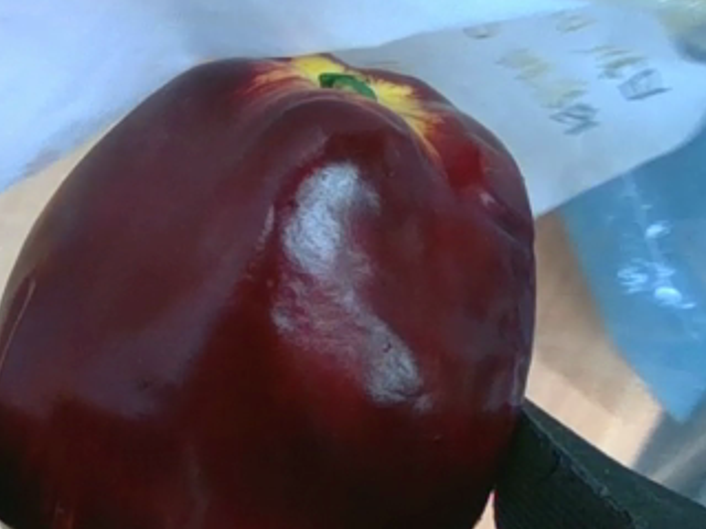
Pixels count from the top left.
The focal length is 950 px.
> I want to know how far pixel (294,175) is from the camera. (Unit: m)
It's 0.106 meters away.
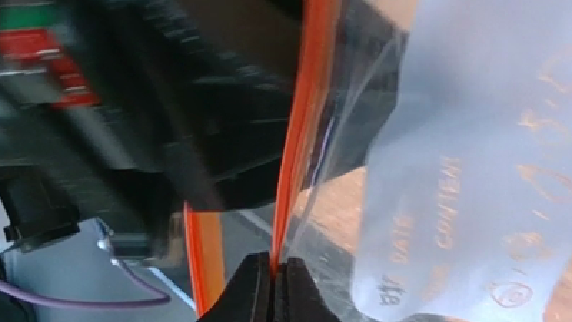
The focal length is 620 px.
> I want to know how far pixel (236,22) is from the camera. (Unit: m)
It's 0.120 meters away.
